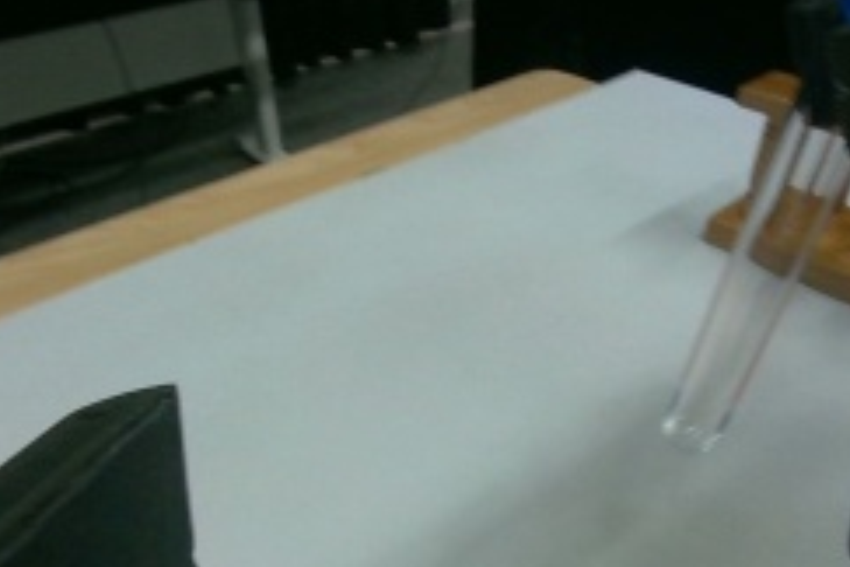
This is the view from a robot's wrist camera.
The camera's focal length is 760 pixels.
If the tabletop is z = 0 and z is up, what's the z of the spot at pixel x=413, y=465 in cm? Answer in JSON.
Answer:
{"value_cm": 0}
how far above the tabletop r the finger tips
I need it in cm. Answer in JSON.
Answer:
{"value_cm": 14}
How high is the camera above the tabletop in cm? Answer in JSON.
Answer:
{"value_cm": 22}
